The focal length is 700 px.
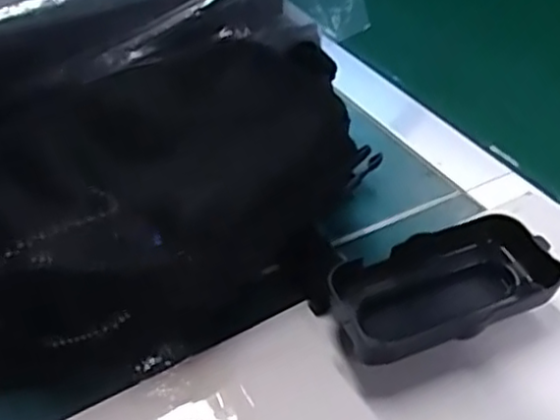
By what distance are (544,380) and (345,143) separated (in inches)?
6.80

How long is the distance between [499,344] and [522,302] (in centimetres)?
2.5

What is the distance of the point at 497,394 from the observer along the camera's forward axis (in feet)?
0.993

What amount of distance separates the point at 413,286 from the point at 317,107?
123 mm

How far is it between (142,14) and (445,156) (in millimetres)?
203

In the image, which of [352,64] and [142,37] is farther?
[352,64]

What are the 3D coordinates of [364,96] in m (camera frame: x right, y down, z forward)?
(0.059, -0.079, 0.487)

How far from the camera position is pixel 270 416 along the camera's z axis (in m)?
0.297

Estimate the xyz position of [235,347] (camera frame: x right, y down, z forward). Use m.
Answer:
(-0.021, 0.065, 0.327)

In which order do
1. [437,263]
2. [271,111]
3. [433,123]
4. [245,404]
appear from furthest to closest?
[433,123]
[271,111]
[437,263]
[245,404]

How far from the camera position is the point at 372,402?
0.303m

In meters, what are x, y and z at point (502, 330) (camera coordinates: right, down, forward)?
(0.104, 0.056, 0.320)

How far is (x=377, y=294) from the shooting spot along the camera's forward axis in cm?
33.4

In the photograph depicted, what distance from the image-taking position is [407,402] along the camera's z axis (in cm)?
30.3

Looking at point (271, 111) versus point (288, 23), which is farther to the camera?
point (288, 23)

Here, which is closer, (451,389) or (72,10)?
(451,389)

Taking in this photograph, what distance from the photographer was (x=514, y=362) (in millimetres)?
313

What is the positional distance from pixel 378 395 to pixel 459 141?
0.193 meters

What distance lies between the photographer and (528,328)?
12.69 inches

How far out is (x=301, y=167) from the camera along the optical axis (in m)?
0.388

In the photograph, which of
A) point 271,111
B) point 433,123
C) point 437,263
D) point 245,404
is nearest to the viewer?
point 245,404

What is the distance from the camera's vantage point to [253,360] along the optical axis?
32.0 cm
